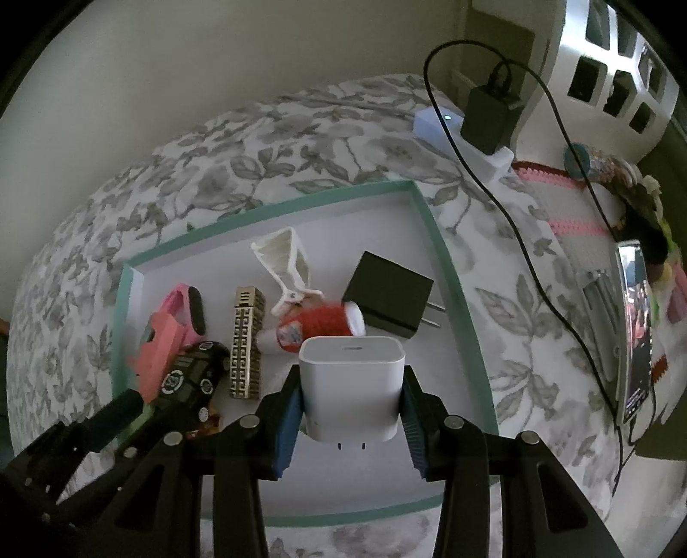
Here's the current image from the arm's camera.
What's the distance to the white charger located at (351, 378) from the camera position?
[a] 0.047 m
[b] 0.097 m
b
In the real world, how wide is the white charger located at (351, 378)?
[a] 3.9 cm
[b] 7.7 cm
a
